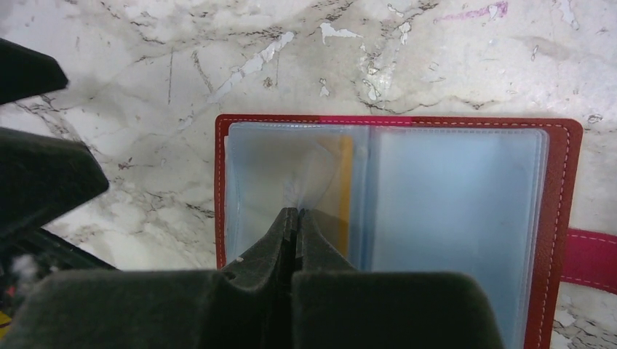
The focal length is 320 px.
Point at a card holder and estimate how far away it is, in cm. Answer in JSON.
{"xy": [452, 195], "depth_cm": 13.3}
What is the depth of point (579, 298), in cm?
12.2
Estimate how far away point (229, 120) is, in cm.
17.1
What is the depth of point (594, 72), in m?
0.11
